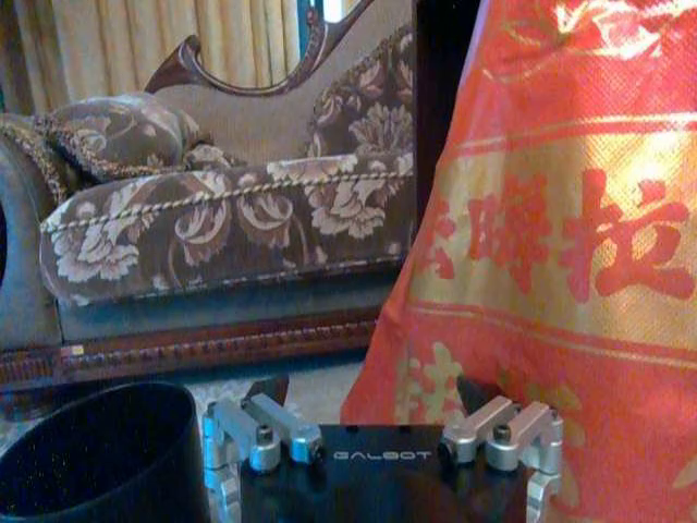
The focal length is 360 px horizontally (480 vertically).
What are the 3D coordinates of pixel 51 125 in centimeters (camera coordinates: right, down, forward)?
(-77.3, -27.6, 90.4)

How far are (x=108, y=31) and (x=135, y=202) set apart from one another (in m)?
1.841

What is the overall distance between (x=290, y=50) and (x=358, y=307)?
171.5cm

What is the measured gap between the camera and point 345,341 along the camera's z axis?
1010 millimetres

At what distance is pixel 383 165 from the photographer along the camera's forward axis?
913mm

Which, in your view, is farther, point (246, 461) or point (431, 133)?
point (431, 133)

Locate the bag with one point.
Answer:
[566, 240]

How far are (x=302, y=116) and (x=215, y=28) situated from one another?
948mm

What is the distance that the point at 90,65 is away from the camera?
2.152m

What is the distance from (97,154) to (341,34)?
1.230m

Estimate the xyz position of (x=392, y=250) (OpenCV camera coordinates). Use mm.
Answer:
(102, -35, 892)

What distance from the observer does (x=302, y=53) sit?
223.3 cm

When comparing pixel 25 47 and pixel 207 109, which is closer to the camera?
pixel 207 109

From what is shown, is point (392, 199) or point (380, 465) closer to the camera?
point (380, 465)

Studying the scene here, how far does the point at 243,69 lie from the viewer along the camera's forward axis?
7.402 ft

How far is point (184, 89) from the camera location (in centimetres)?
165.1

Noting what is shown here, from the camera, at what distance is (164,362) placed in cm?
96.5

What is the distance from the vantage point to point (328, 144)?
1447 mm
